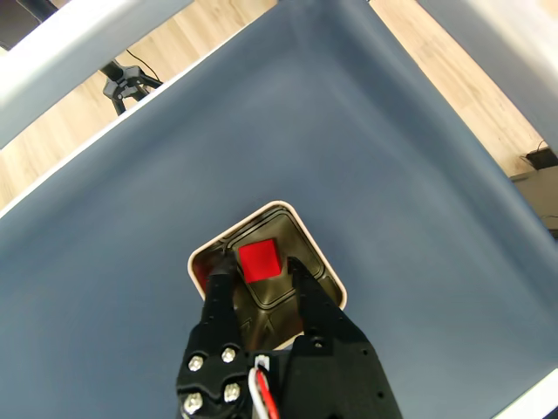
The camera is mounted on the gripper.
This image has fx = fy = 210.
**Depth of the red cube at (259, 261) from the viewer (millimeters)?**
Roughly 152 millimeters

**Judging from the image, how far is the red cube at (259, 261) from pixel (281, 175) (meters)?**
Roughly 0.081 meters

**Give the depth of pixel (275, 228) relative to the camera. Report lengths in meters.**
Roughly 0.164 meters

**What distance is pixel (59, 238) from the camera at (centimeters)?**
Roughly 21.1 centimeters

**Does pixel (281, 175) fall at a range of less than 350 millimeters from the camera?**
Yes

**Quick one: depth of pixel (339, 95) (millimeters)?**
Roughly 196 millimeters

